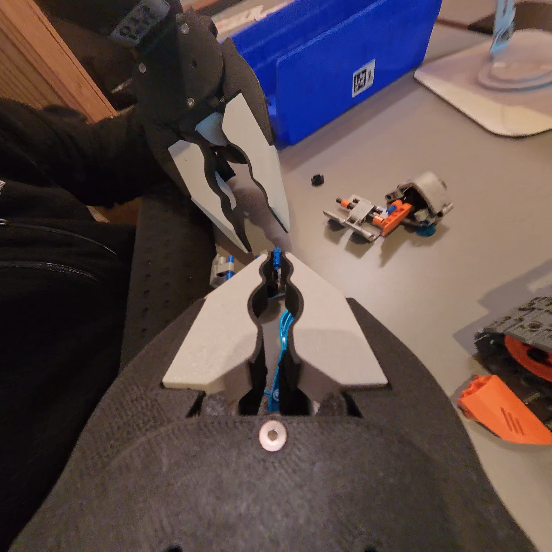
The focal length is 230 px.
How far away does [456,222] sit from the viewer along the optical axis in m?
0.21

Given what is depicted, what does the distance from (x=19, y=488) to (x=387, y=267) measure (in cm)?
29.8

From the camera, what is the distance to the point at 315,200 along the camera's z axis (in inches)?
10.77

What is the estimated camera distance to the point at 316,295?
0.316 feet

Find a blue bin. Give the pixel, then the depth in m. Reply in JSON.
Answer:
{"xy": [328, 74], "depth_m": 0.300}

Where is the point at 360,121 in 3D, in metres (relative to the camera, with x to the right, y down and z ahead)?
(0.122, -0.223, 0.335)

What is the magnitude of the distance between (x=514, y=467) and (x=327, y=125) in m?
0.41

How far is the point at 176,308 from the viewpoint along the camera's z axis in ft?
0.71

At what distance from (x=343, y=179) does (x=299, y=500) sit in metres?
0.30

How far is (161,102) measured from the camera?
0.17m

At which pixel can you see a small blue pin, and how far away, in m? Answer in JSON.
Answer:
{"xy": [276, 259], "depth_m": 0.124}

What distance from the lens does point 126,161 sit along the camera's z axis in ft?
1.05

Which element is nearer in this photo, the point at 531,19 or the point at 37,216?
the point at 37,216

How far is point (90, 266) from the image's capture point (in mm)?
218

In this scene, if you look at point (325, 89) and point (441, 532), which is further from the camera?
point (325, 89)

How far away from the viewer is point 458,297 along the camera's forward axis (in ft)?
0.58

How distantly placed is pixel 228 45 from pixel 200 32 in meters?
0.02

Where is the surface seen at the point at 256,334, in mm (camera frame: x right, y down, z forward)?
(-7, 20, 78)

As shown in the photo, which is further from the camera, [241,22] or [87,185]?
[241,22]
